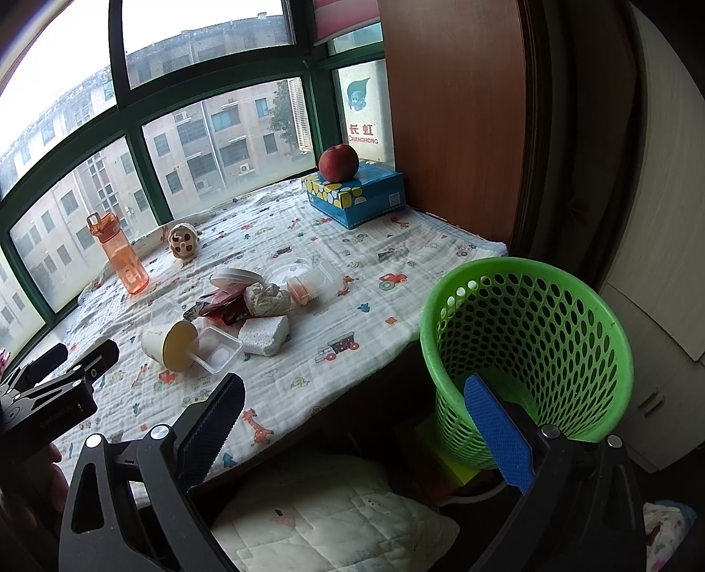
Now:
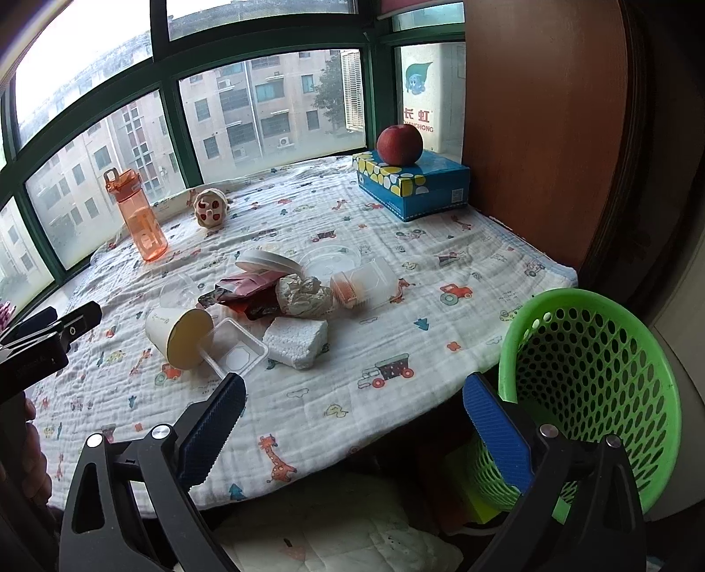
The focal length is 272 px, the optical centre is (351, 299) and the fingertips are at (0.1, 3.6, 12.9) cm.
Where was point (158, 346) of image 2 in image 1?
[155, 357]
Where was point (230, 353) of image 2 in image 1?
[214, 354]
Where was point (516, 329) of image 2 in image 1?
[436, 297]
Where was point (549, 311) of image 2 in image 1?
[472, 279]
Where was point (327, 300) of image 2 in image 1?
[285, 300]
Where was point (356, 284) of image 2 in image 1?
[308, 285]
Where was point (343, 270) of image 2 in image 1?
[297, 275]
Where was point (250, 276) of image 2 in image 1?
[222, 289]
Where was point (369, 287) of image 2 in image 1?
[319, 286]
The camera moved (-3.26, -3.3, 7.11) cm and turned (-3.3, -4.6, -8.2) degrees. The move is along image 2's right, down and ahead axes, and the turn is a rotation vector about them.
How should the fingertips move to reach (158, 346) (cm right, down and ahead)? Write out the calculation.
In image 1: (155, 357)
Lens distortion: too large to triangulate
Estimated depth: about 25.6 cm
Right of the camera: about -22.5 cm
Down from the camera: about 5.5 cm
Offset = (right, down, depth) - fingertips = (-22.5, 5.5, 25.6) - (0.1, 3.6, 12.9) = (-22.6, 1.9, 12.7) cm
Would closing now pinch that exact spot? no
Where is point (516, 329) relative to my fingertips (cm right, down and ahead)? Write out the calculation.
In image 1: (436, 297)
Lens distortion: too large to triangulate
Estimated depth: about 21.1 cm
Right of the camera: about 14.8 cm
Down from the camera: about 2.7 cm
Offset = (right, down, depth) - fingertips = (14.8, 2.7, 21.1) - (0.1, 3.6, 12.9) = (14.7, -0.9, 8.2) cm
Would closing now pinch that exact spot? no
